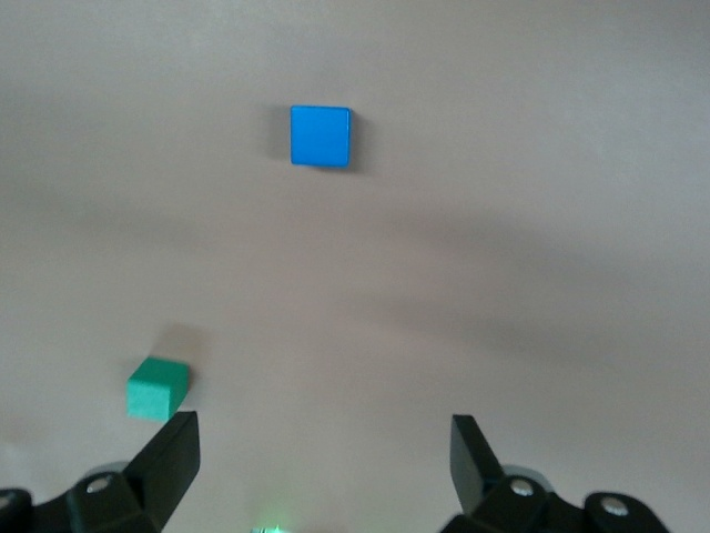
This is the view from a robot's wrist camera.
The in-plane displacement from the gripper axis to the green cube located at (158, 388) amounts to 20.7cm left and 10.7cm down.
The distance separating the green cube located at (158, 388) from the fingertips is 37.9cm.
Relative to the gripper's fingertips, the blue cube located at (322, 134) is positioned 1.7cm left, 14.8cm up and 21.9cm forward.
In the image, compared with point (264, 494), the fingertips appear higher.
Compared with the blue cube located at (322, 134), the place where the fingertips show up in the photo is lower.
